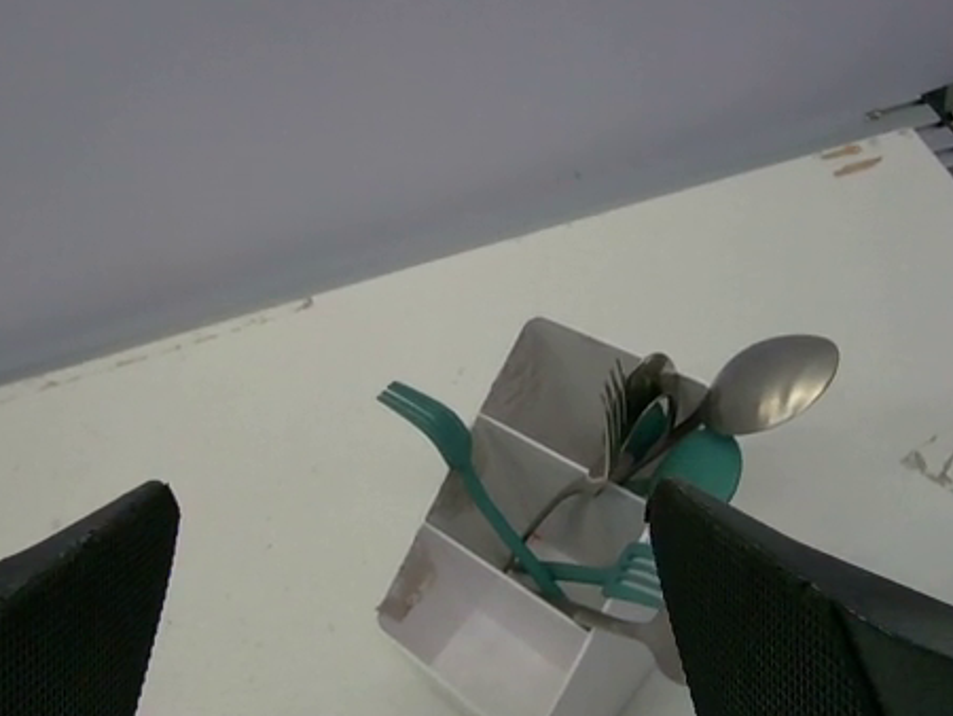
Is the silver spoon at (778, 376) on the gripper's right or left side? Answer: Pretty sure it's right.
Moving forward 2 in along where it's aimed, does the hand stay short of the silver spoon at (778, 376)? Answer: Yes.
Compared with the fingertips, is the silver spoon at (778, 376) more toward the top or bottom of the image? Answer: The silver spoon at (778, 376) is closer to the top edge than the fingertips.
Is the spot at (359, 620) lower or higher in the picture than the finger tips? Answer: The spot at (359, 620) is lower in the picture.
